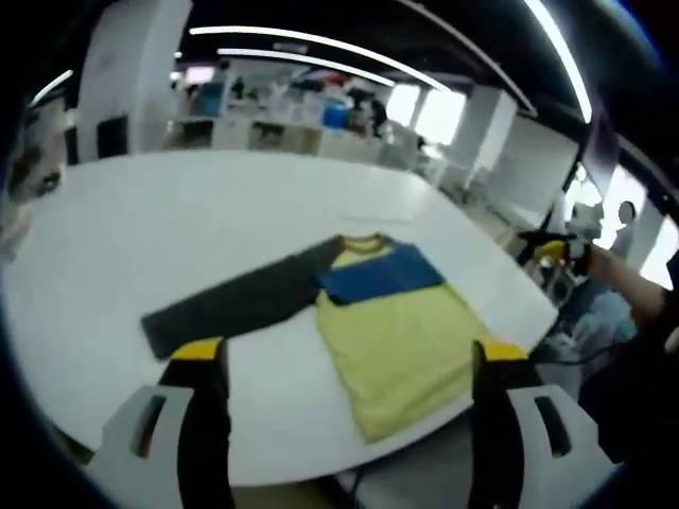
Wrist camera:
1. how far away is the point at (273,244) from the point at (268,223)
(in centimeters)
8.5 centimeters
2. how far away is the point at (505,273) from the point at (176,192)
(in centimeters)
113.3 centimeters
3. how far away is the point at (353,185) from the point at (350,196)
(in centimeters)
12.9 centimeters
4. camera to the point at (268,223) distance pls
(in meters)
0.534 meters
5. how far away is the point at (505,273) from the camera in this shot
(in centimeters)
67.9 centimeters
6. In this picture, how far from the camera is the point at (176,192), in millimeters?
522 millimeters
